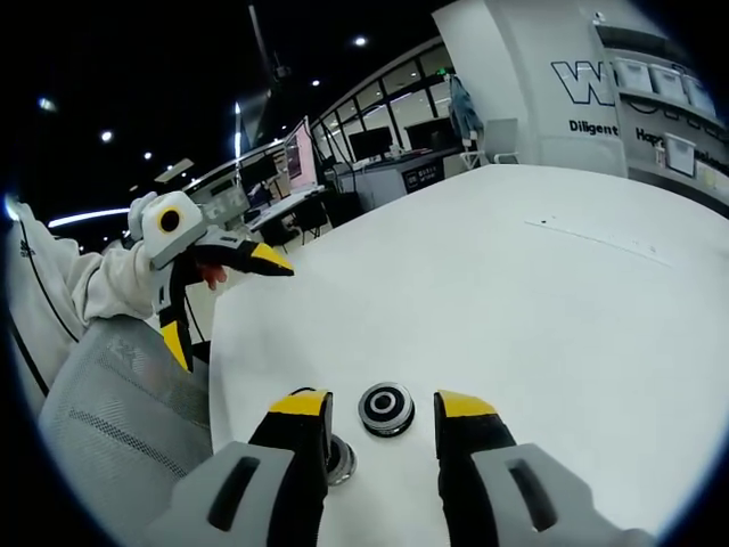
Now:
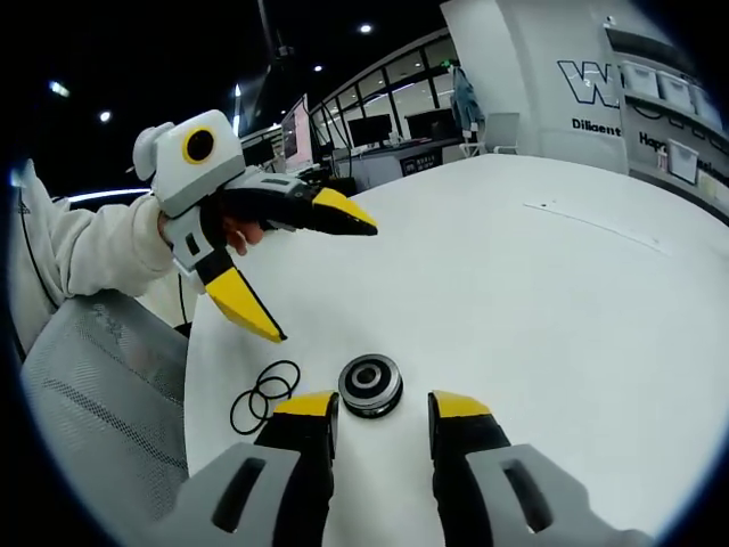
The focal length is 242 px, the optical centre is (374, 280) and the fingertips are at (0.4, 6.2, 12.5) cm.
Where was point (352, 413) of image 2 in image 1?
[370, 432]
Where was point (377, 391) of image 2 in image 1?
[392, 415]
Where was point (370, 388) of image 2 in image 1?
[386, 412]
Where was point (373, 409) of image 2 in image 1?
[388, 430]
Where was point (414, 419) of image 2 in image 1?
[423, 437]
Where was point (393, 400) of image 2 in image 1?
[406, 422]
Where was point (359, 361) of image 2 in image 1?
[376, 389]
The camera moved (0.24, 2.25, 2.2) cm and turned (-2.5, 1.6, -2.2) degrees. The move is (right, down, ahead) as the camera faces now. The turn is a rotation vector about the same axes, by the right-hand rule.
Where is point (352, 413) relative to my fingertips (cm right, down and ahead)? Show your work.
Match in image 1: (370, 432)
Lens distortion: too large to triangulate
Estimated depth ≈ 14.4 cm
Right of the camera ≈ -1.5 cm
Down from the camera ≈ 8.8 cm
From the fingertips = (right, down, depth) - fingertips = (-1.5, 8.8, 14.4) - (0.4, 6.2, 12.5) = (-1.9, 2.6, 1.9) cm
If I closed now, would that point be between the fingertips? no
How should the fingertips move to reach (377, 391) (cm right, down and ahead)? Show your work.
Match in image 1: (392, 415)
Lens distortion: too large to triangulate
Estimated depth ≈ 13.9 cm
Right of the camera ≈ 0.2 cm
Down from the camera ≈ 6.9 cm
From the fingertips = (right, down, depth) - fingertips = (0.2, 6.9, 13.9) - (0.4, 6.2, 12.5) = (-0.2, 0.7, 1.4) cm
If I closed now, would that point be between the fingertips? maybe
